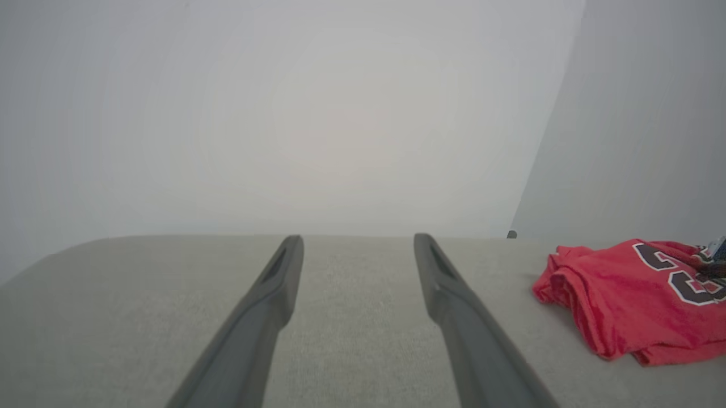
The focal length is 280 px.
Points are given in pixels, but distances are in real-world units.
A straight line from point (382, 152) to point (545, 169) would be 448 millimeters long.
From where the picture was taken, point (168, 385) is about 201 millimeters away.
The range offset of the pale wall seen at (340, 114) beyond the garment seen at (629, 294) is 262 millimeters.
Point (205, 290) has a depth from the camera of 297 millimeters.
The vector from point (205, 290) to point (492, 41) has a length of 657 millimeters.
